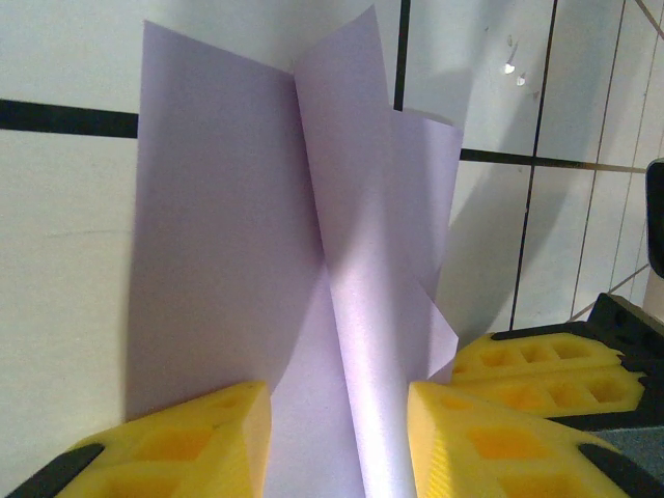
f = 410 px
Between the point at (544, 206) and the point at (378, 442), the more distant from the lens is the point at (544, 206).
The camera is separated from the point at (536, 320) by 22.2 cm.
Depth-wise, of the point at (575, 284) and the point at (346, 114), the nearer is the point at (346, 114).
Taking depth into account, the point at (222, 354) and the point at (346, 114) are 5.5 cm apart.
